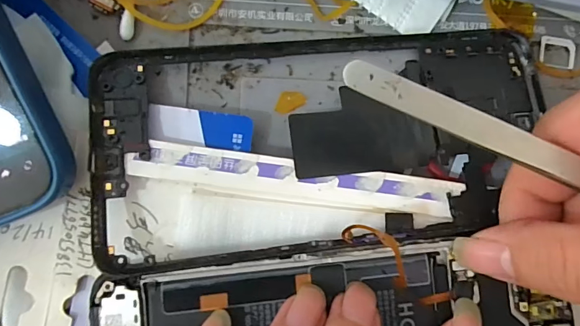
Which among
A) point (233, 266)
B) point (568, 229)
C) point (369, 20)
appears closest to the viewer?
point (568, 229)

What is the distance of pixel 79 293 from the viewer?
13.9 cm

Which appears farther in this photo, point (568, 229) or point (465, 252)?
point (465, 252)

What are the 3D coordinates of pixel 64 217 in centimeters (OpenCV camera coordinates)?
(-7.7, 1.8, 13.8)

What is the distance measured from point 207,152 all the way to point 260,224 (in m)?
0.031

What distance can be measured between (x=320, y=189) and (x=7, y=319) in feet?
0.371

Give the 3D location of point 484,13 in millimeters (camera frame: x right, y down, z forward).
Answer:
(81, -62, 163)

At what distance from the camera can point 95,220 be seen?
129 mm

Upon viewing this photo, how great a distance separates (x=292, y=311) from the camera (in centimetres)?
12.6

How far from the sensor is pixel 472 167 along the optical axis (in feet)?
0.492

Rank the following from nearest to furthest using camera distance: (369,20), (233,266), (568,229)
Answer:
(568,229), (233,266), (369,20)

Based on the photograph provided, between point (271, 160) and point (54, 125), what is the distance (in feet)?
0.232

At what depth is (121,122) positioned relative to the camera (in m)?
0.140

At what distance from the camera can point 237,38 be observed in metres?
0.155

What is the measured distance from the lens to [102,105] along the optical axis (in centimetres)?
14.0

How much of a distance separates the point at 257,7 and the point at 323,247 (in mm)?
95

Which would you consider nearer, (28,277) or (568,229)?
(568,229)

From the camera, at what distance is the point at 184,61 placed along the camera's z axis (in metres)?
0.148

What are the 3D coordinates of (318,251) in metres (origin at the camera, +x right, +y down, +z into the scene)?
(0.010, 0.030, 0.137)

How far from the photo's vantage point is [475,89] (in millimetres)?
158

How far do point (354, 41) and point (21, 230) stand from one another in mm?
136

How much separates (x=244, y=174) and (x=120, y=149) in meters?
0.043
